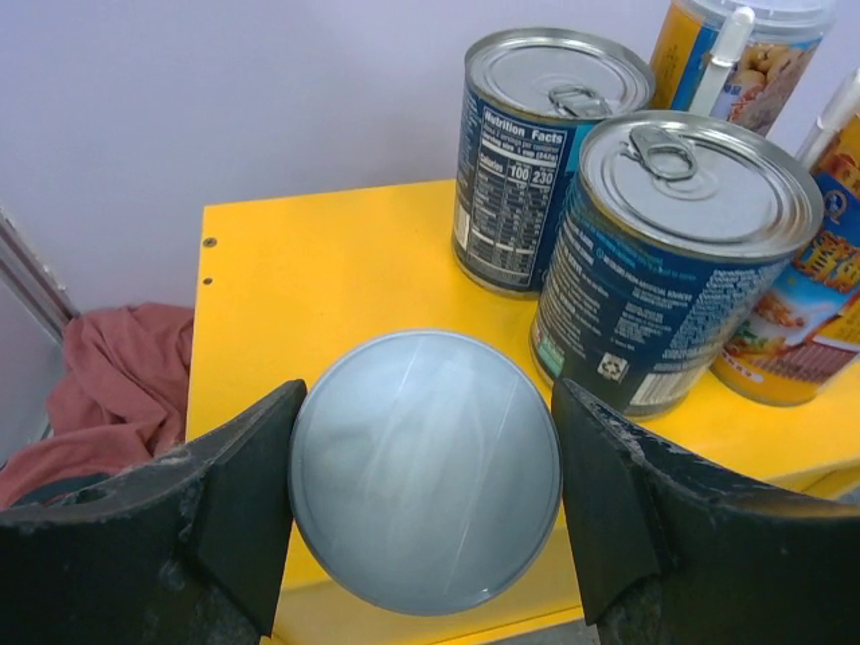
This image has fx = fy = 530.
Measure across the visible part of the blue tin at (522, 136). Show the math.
Actual size ≈ 12.7 cm
Opposite edges: (455, 254), (582, 33)
Size in the image = √((582 - 455)² + (254 - 33)²) = 255 px
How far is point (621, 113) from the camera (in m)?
0.214
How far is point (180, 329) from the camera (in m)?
0.630
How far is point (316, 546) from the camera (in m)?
0.117
